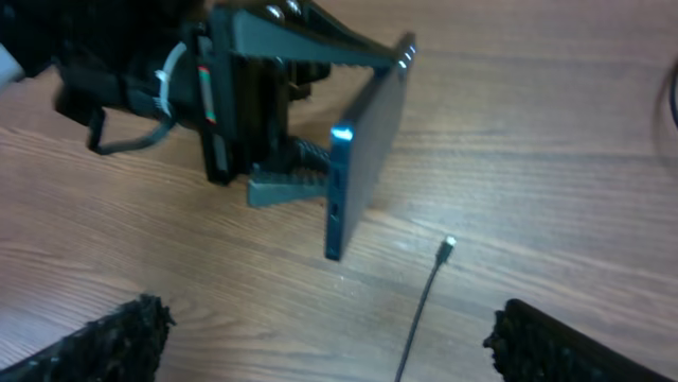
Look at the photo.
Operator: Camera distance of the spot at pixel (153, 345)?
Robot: about 8.7 centimeters
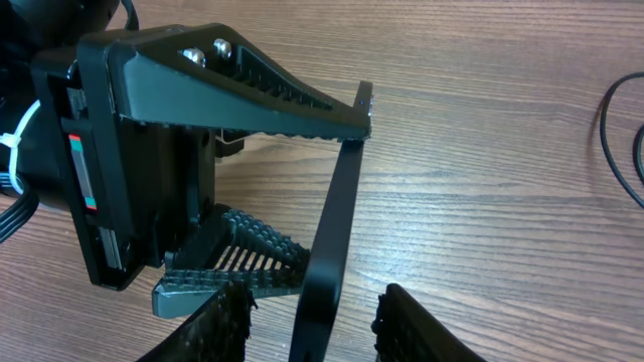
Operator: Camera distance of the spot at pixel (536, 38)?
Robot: about 38.6 centimeters
